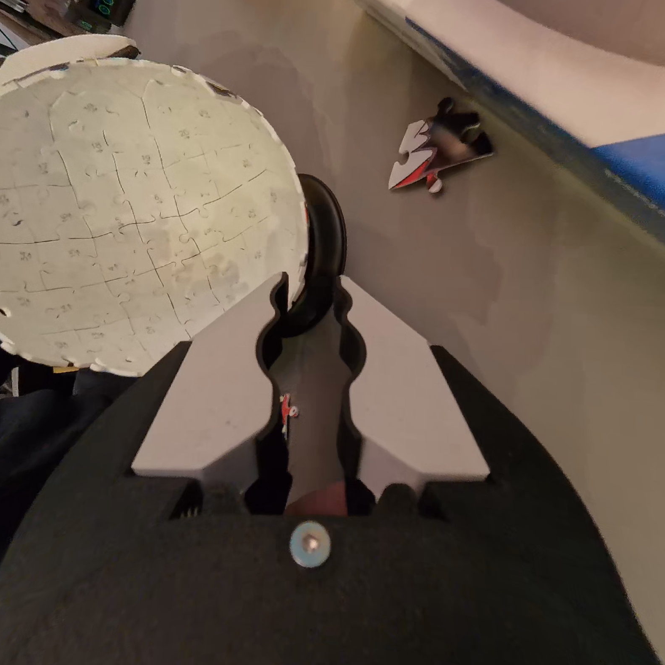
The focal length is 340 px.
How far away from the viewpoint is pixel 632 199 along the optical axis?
0.071m

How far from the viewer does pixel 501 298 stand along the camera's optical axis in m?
0.117

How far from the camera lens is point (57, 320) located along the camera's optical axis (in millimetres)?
137

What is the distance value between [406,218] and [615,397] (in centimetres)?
8.9

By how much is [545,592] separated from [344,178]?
0.516 ft

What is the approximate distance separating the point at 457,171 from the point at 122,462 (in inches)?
5.31

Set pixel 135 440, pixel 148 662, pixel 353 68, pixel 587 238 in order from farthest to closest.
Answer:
pixel 353 68
pixel 587 238
pixel 135 440
pixel 148 662

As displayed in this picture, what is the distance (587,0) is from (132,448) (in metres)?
0.118

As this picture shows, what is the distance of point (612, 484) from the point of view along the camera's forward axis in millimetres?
101

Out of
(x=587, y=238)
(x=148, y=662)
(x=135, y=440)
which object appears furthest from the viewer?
(x=587, y=238)

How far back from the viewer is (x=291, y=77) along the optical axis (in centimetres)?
18.4

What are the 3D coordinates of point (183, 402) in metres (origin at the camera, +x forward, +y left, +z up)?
(0.075, 0.034, -0.015)

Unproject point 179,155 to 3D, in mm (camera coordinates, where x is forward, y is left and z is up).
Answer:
(148, 71, 83)

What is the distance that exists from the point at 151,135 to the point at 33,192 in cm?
5.3

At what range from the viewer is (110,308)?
6.10 inches

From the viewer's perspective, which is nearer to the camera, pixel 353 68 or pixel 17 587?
pixel 17 587

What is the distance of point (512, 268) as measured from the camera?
115mm

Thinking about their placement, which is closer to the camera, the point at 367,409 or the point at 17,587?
the point at 17,587

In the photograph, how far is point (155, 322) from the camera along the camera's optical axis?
0.536 ft

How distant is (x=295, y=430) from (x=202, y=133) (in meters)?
0.152

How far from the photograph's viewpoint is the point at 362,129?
153mm

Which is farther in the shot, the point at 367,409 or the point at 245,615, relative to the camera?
the point at 367,409

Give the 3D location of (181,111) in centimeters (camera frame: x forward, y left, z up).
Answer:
(12.8, 6.2, 9.0)
